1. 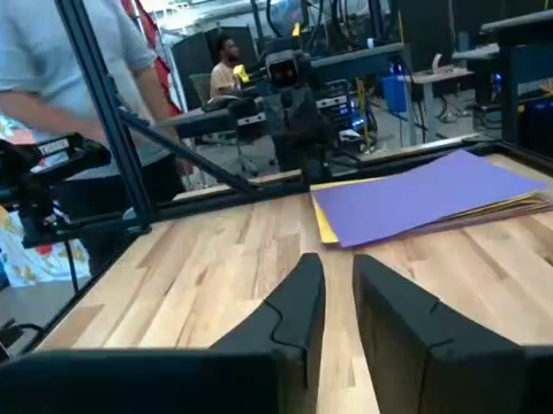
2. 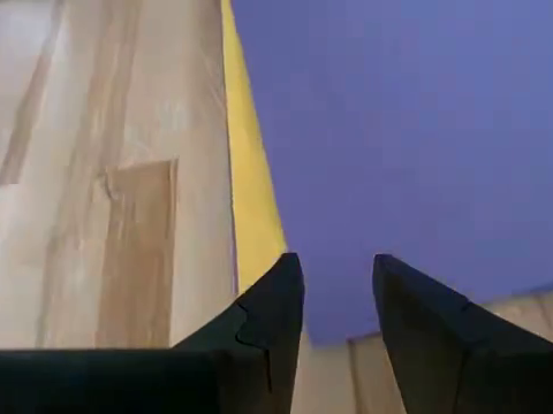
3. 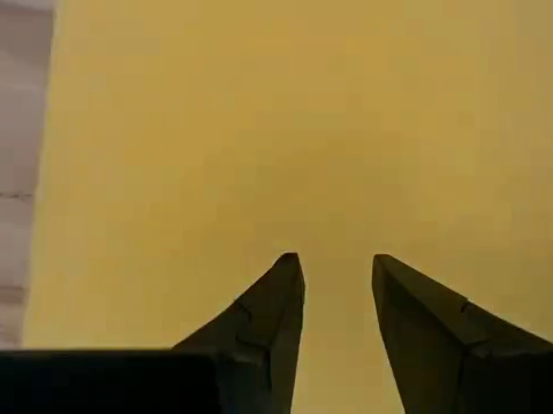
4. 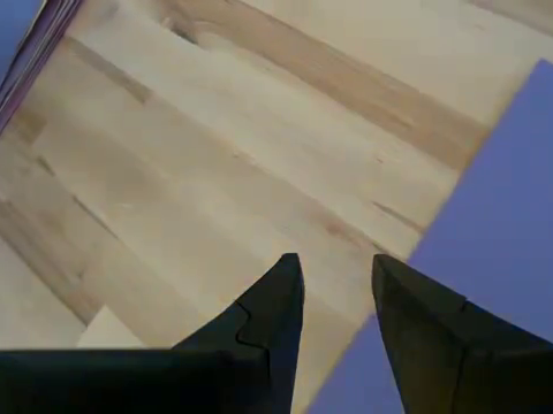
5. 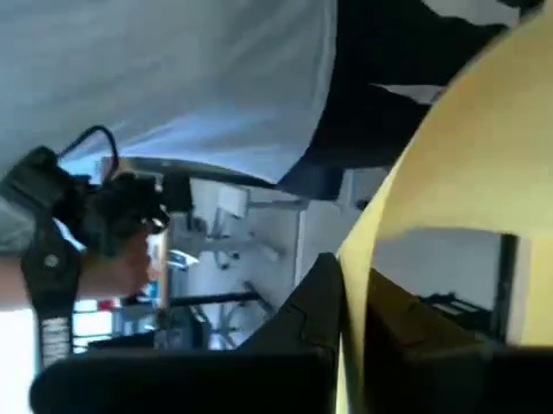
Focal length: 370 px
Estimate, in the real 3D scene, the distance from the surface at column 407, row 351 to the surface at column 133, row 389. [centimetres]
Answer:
3.9 cm.
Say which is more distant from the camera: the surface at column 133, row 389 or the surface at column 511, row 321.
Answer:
The surface at column 511, row 321.
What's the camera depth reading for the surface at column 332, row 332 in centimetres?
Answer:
6.1 cm.
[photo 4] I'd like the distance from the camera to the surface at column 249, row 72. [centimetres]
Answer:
25.1 cm.
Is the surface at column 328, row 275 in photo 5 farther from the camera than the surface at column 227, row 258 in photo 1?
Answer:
No.
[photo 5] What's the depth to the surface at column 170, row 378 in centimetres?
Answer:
3.5 cm.
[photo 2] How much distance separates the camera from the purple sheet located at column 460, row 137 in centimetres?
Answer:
14.7 cm.
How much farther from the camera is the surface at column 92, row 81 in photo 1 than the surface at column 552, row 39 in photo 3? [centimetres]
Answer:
52.2 cm.
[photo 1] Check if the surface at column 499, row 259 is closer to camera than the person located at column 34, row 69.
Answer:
Yes.
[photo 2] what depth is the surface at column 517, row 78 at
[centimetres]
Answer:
15.3 cm.
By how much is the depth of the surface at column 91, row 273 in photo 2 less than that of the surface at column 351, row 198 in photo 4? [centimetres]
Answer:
4.4 cm.
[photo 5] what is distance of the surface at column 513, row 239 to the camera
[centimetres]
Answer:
35.2 cm.
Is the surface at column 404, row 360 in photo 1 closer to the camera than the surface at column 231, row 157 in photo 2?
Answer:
Yes.
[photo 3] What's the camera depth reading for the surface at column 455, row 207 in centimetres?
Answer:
15.6 cm.
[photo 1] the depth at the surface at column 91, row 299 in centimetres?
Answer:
50.0 cm.
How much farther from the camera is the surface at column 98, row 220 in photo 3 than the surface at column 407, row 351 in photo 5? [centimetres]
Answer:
11.5 cm.
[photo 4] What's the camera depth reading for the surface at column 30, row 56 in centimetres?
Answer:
30.9 cm.
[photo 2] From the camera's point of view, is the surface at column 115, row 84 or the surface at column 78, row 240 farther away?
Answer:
The surface at column 115, row 84.
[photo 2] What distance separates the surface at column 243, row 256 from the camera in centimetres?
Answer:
15.4 cm.
